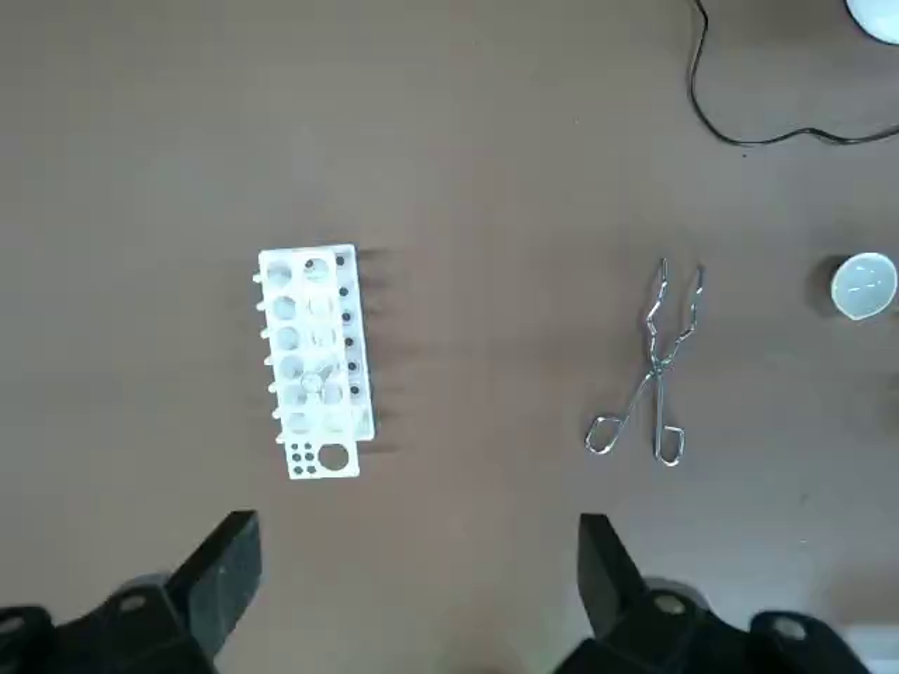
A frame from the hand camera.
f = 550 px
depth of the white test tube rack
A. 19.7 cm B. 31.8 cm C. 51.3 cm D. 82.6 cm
C
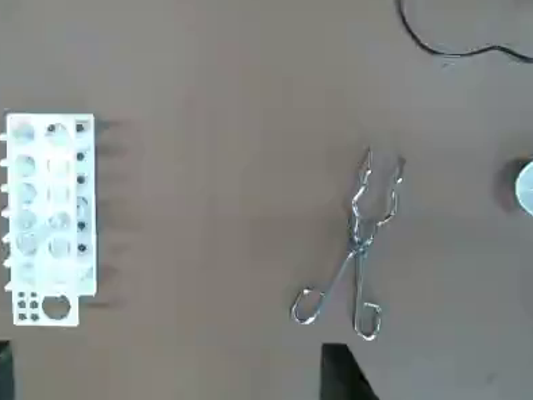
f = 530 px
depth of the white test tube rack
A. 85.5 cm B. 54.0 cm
B
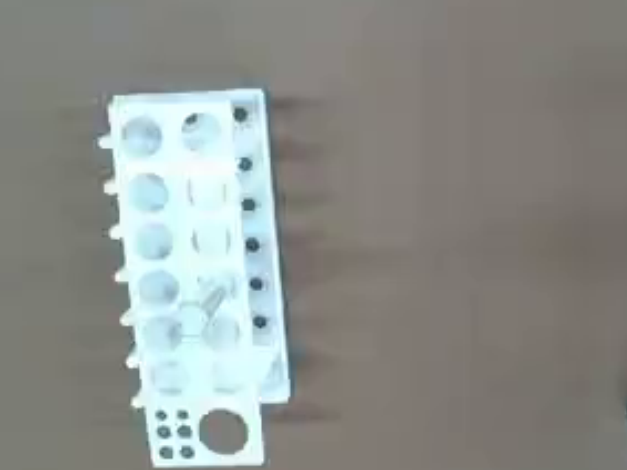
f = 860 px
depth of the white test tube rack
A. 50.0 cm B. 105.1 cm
A
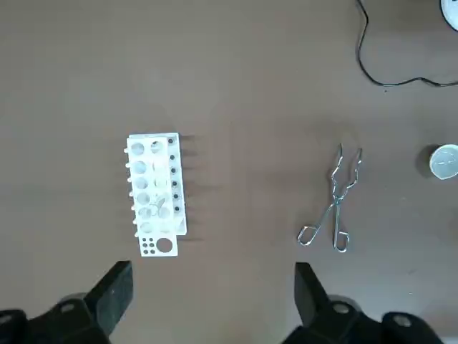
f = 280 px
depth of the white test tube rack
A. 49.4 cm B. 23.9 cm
A
